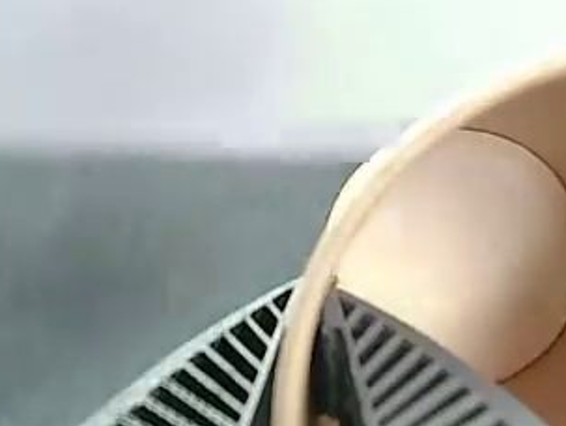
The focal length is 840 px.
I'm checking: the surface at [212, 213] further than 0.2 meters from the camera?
Yes.

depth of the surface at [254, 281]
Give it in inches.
19 inches.

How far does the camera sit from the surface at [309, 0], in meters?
0.41 meters.

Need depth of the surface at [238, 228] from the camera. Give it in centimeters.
50 centimeters.

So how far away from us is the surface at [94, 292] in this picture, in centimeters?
48 centimeters.

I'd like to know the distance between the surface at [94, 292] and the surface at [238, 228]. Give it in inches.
3 inches.

